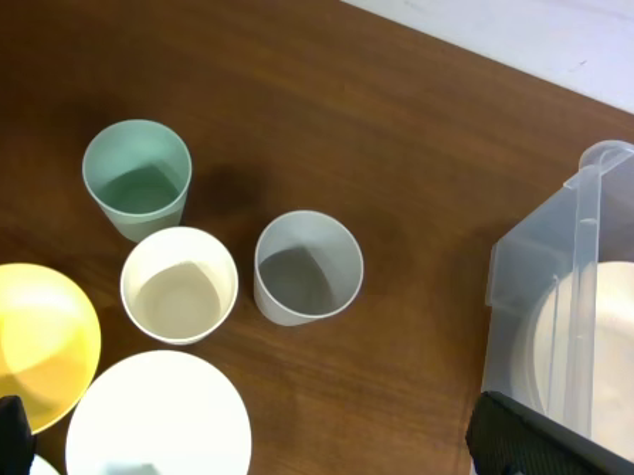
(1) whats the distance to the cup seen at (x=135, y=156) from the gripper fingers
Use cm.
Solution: 31.3
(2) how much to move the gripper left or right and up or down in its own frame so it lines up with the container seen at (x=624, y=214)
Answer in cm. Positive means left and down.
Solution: [-29.3, 5.7]
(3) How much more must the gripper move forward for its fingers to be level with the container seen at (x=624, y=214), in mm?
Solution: 269
